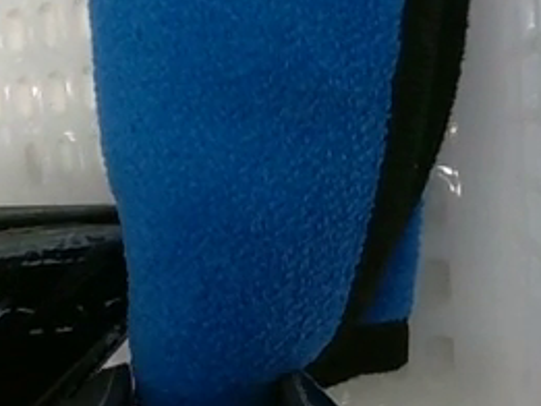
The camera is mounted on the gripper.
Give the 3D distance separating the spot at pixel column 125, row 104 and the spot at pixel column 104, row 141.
0.3 in
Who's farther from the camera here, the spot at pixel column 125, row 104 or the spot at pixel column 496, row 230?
the spot at pixel column 496, row 230
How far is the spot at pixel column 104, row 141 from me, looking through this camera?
5.2 in
